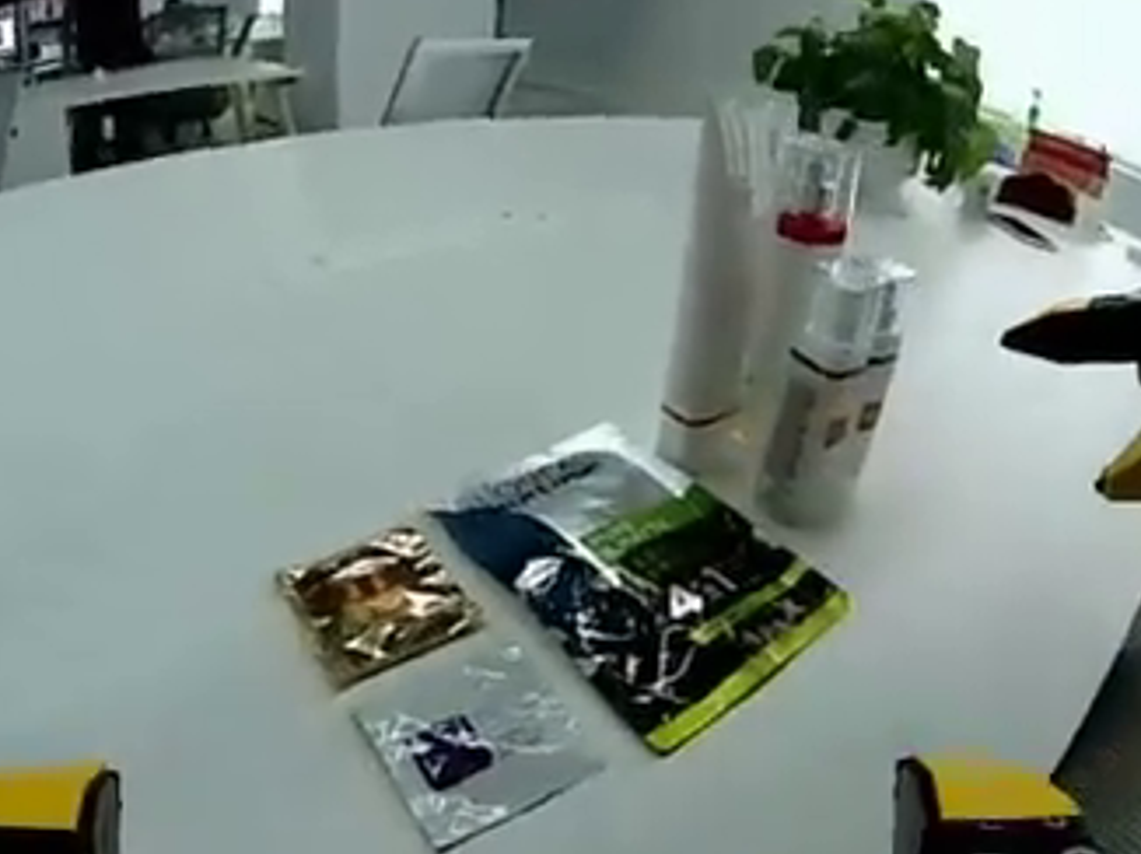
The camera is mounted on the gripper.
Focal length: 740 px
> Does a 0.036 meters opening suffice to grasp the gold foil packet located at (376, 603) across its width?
no
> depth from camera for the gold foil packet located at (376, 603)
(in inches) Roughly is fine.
11 inches
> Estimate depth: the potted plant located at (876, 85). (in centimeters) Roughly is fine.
84 centimeters
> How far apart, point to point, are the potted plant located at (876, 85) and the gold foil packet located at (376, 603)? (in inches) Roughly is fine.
38 inches
